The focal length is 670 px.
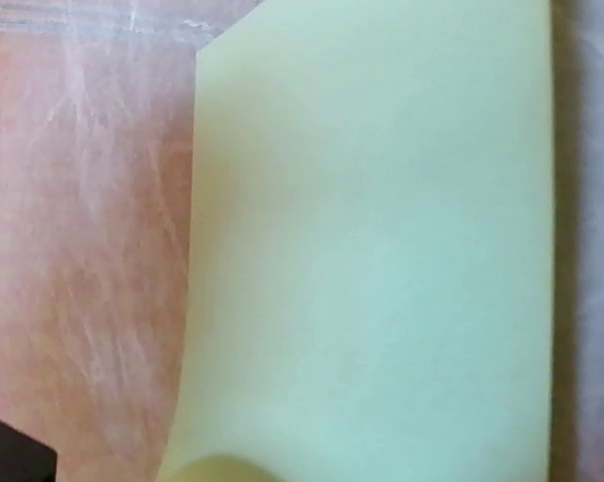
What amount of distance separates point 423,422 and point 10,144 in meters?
0.33

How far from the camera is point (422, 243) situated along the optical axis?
0.09 m

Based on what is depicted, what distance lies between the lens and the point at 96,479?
221 mm

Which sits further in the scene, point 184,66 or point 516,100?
point 184,66

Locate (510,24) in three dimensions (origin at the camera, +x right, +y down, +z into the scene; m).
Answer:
(0.026, -0.030, 0.083)

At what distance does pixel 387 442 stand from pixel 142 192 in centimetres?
11.1

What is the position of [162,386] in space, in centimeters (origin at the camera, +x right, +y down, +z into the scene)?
(-3.7, 3.6, 16.9)

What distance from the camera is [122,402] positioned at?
194 mm

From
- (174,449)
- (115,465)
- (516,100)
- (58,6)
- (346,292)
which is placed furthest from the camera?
(58,6)

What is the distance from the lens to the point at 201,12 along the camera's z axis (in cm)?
15.9

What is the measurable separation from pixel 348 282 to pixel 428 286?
16 mm

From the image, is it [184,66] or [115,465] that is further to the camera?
[115,465]

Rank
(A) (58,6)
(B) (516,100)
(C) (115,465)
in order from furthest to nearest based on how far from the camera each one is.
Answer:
1. (A) (58,6)
2. (C) (115,465)
3. (B) (516,100)

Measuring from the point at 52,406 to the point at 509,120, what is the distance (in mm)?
243

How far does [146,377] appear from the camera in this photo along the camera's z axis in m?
0.18

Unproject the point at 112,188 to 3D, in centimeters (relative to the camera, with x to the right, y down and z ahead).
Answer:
(-5.9, -1.8, 20.0)

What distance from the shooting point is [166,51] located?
17.5 centimetres

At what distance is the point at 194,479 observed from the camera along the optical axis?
5.50 inches

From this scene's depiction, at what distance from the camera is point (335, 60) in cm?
10.9

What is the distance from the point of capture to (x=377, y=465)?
3.86 inches

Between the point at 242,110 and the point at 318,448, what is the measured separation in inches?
2.63

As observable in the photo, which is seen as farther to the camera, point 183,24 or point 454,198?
point 183,24
